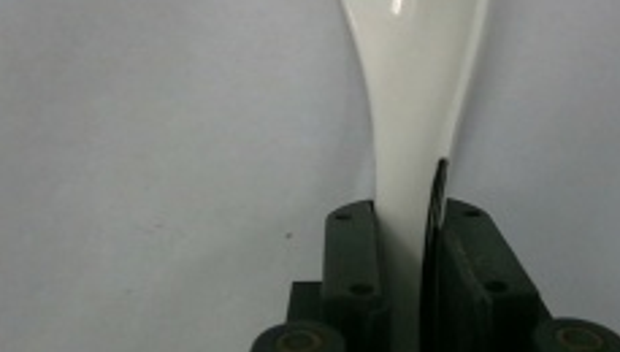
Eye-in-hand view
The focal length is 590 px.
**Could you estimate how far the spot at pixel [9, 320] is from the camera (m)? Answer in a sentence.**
Its depth is about 0.121 m.

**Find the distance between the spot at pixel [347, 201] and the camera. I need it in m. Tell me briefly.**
0.114 m from the camera.

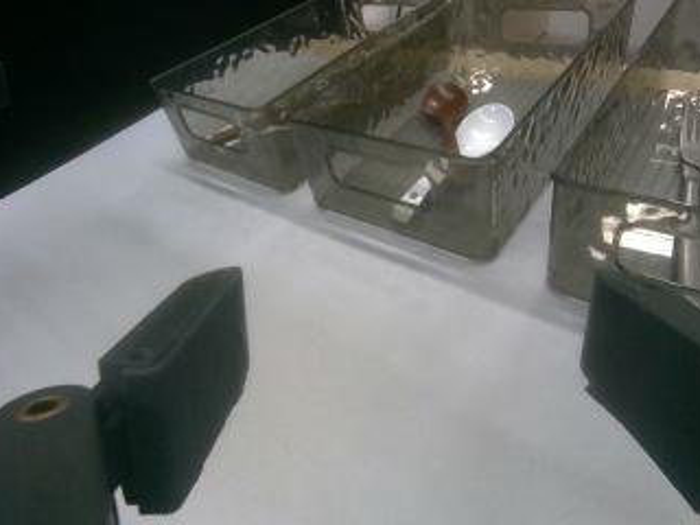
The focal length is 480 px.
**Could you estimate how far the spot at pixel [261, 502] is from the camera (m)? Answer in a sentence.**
Its depth is about 0.218 m.

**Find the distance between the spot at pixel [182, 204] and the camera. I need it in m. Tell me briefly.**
0.419 m from the camera.

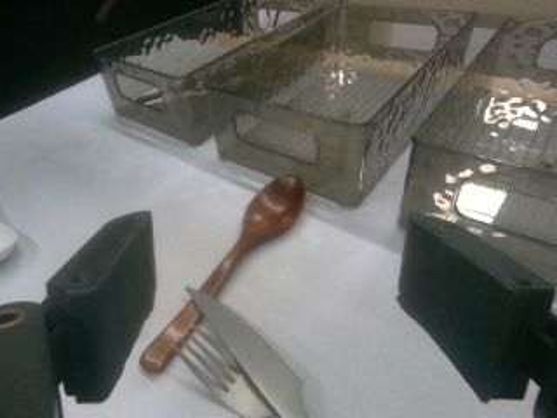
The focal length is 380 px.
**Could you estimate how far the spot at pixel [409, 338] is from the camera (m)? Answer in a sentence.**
Its depth is about 0.228 m.

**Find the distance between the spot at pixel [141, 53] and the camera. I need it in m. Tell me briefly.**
0.453 m from the camera.

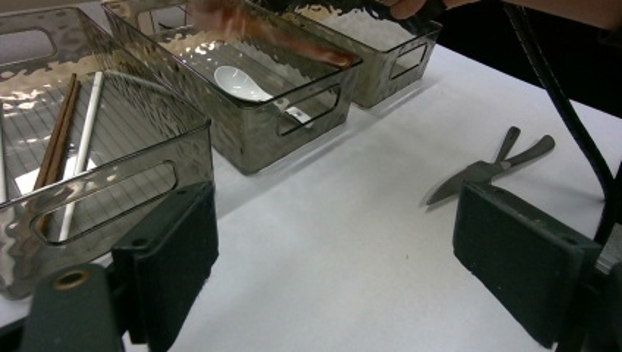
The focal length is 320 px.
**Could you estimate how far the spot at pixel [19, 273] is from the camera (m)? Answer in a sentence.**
Its depth is about 0.185 m.

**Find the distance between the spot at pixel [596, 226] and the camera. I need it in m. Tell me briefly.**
0.310 m from the camera.

